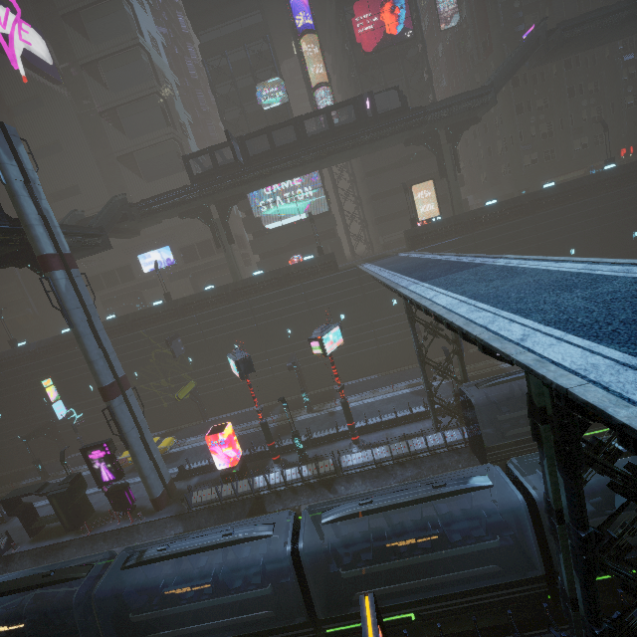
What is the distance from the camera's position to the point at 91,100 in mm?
44000

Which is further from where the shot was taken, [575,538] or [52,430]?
[52,430]

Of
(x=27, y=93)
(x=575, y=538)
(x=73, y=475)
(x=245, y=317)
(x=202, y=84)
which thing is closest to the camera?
(x=575, y=538)

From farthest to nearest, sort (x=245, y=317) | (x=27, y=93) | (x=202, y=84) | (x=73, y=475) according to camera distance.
(x=202, y=84), (x=27, y=93), (x=245, y=317), (x=73, y=475)

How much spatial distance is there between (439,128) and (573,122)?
735 inches

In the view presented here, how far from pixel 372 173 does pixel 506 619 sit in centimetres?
4286

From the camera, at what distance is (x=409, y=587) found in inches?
446

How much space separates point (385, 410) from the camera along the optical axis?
27625 millimetres

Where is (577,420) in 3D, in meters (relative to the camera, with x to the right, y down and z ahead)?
(5.56, 2.19, 6.83)

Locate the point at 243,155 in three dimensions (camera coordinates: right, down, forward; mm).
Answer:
(-7417, -16063, 31438)

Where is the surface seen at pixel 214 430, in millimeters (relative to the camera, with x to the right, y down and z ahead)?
(-7679, 8267, 23516)

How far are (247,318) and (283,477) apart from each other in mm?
17432

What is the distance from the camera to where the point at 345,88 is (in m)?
45.3

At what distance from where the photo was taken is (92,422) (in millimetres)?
37562

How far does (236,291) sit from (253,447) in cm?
1618

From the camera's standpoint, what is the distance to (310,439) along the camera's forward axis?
2541 centimetres

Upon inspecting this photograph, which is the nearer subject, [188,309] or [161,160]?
[188,309]

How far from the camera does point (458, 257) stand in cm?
1755

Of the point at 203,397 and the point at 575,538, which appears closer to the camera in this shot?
the point at 575,538

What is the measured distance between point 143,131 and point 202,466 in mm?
45732

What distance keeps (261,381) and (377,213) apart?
2599cm

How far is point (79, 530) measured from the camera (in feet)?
78.9

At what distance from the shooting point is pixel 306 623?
11570 mm
